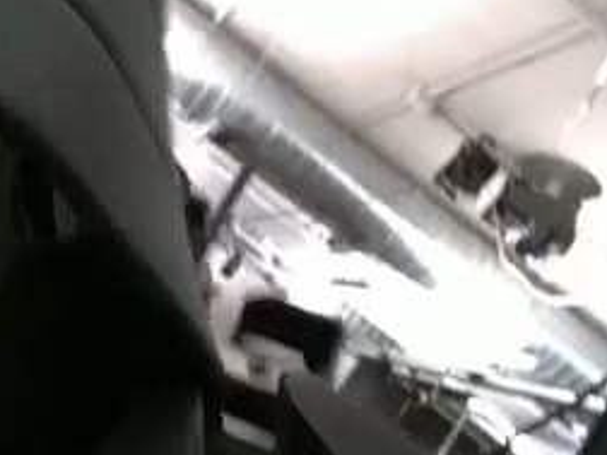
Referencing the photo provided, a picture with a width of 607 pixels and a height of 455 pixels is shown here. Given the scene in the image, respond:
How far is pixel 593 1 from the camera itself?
2819 millimetres

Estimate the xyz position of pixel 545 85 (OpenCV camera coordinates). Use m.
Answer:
(0.912, -0.544, 3.219)

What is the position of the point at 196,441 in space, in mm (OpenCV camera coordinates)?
(-11, 23, 82)

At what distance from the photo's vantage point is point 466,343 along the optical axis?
412.2 centimetres

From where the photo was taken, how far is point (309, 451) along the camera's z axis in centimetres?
8.6

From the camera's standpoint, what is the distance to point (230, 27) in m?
3.925

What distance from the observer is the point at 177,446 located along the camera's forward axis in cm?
7.7

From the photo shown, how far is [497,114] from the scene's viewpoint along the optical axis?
3.500 m

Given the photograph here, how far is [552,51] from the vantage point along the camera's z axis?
306.5cm

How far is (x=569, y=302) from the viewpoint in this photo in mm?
4117

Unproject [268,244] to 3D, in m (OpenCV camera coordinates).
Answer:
(-0.201, 0.093, 4.232)

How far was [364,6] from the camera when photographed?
3302mm
